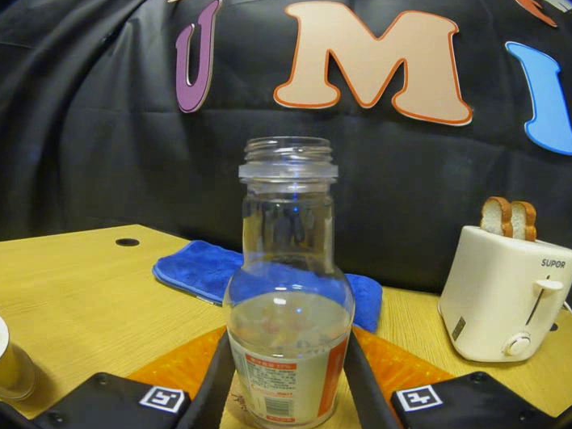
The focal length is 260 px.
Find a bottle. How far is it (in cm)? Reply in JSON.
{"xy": [287, 296], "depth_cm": 9.1}
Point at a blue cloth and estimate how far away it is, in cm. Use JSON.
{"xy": [197, 269], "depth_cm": 37.4}
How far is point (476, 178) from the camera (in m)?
0.356
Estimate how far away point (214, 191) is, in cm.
54.8
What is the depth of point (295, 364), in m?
0.085
